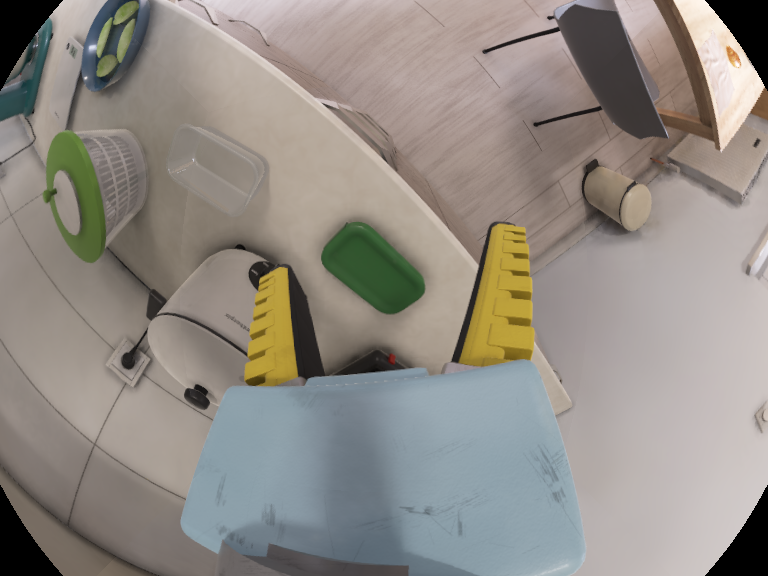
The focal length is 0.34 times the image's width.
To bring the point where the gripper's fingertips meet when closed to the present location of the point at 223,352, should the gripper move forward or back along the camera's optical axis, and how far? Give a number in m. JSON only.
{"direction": "forward", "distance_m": 0.131}

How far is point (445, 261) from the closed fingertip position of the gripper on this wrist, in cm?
29.1

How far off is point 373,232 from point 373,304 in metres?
0.129

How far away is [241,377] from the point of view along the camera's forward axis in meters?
0.292

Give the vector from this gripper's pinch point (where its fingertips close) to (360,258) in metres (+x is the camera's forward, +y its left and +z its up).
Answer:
(0.249, 0.038, 0.032)

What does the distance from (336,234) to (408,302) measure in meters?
0.162

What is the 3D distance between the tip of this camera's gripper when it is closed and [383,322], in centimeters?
36.8

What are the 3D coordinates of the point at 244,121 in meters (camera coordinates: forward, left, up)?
(0.281, 0.199, 0.238)

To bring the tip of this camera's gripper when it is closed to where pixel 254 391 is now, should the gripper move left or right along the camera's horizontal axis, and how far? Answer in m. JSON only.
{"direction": "left", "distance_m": 0.036}

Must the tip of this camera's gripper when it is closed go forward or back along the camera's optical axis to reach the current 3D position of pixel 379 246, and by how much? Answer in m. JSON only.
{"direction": "forward", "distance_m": 0.231}

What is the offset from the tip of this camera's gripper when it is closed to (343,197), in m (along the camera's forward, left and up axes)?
(0.215, 0.061, 0.117)

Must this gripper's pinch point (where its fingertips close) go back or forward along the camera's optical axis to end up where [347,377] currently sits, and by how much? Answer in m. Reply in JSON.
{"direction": "back", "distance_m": 0.079}

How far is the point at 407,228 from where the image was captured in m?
0.381

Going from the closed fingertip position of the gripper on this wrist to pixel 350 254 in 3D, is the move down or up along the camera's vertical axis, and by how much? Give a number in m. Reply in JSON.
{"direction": "up", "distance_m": 0.037}

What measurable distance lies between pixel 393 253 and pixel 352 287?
0.090 meters

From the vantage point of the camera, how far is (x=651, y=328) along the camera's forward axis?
0.647m

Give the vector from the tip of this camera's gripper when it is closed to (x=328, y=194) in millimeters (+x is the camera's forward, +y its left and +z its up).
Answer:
(212, 83, 122)

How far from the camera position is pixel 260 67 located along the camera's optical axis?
0.766 ft

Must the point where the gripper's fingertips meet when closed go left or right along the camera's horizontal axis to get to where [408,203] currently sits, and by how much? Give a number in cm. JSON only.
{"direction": "right", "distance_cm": 3.2}

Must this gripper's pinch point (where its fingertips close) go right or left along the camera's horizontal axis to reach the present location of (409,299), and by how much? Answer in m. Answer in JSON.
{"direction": "right", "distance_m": 0.039}
